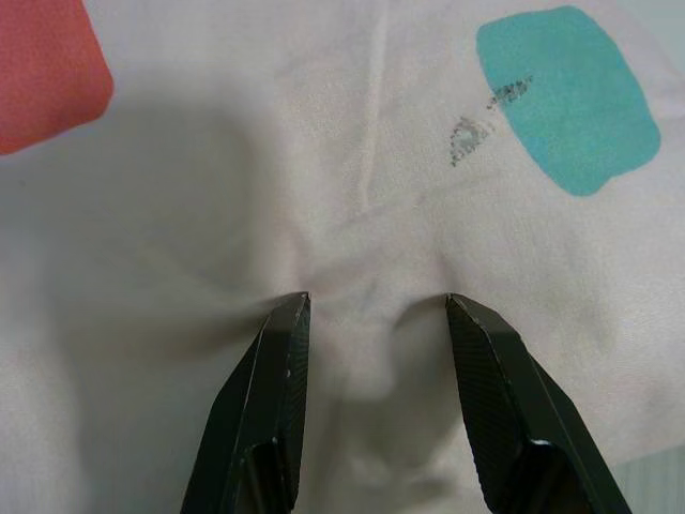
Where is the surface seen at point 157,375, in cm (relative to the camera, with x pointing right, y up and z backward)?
(-4.3, -2.9, -10.1)

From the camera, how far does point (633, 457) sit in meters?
0.113

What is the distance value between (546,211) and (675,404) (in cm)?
6.0

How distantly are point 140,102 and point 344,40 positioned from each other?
5.3cm

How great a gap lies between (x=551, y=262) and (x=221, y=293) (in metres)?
0.082

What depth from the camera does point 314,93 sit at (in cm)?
10.6

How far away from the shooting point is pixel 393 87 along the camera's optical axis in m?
0.107

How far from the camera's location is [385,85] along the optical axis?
0.352ft

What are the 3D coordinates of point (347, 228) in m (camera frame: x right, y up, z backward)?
(0.001, 0.006, -0.108)

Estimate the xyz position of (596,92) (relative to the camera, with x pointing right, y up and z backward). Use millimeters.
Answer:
(69, 44, -116)

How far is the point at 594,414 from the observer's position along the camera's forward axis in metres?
0.108

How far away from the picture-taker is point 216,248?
0.105 m

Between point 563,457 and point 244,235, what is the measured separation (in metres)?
0.079

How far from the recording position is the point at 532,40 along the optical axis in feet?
0.376

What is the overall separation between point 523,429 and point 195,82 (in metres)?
0.102

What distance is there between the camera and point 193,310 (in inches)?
4.03

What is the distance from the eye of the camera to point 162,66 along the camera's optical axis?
105 millimetres

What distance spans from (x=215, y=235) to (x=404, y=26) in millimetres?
72
